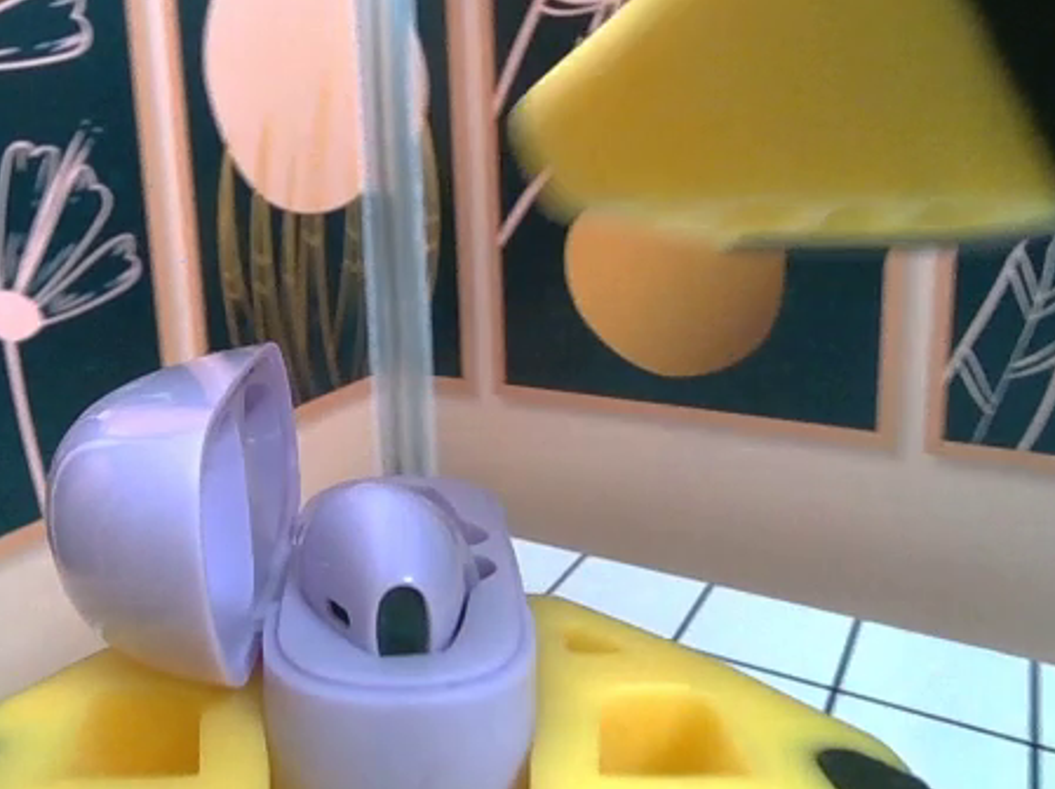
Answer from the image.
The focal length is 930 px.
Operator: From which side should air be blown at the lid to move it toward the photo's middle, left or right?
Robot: left
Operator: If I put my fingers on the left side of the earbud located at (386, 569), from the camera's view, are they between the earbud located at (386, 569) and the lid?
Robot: yes
